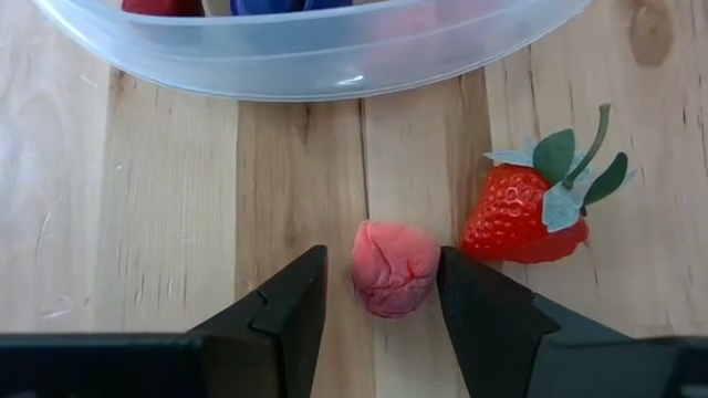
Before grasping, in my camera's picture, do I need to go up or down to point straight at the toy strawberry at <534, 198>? Up.
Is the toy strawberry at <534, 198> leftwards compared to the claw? No.
